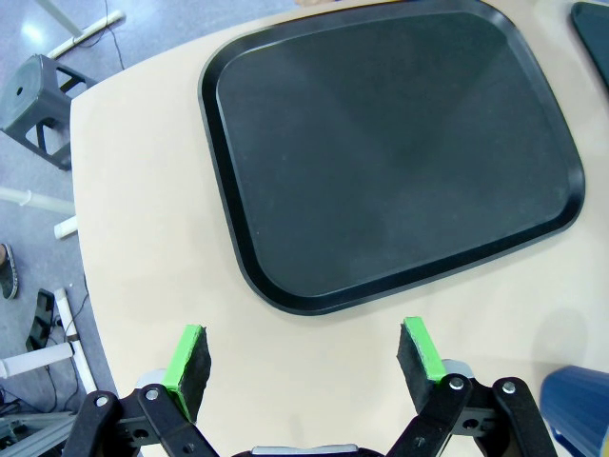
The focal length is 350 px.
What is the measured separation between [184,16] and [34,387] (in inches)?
73.14

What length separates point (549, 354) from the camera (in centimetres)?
26.0

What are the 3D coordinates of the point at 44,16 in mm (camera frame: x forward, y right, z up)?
(1375, -1618, 1355)

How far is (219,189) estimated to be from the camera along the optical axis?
27.8 cm

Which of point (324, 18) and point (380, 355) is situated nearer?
point (380, 355)

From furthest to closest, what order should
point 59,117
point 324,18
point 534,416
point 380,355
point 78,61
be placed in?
point 78,61
point 59,117
point 324,18
point 380,355
point 534,416

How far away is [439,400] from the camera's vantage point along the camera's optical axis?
84 millimetres

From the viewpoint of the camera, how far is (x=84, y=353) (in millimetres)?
1146

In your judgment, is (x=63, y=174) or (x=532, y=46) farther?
(x=63, y=174)

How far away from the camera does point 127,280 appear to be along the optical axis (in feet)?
0.956

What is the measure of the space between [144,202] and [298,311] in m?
0.173

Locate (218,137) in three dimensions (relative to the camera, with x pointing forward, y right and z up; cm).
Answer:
(28.8, -7.5, 8.4)

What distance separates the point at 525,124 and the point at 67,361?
162.7 cm

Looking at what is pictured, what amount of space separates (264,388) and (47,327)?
142.6cm

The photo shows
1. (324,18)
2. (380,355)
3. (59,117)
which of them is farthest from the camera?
(59,117)

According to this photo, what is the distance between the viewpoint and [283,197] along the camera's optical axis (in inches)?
11.22

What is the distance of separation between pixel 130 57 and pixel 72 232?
0.817 meters

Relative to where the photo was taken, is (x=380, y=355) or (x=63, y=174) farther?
(x=63, y=174)

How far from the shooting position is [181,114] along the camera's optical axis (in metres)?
0.302

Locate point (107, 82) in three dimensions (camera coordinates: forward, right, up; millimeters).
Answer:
(314, -218, 168)

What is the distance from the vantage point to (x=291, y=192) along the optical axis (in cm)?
28.5

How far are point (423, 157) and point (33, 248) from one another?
1615mm

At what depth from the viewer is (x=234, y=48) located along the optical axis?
29.5cm
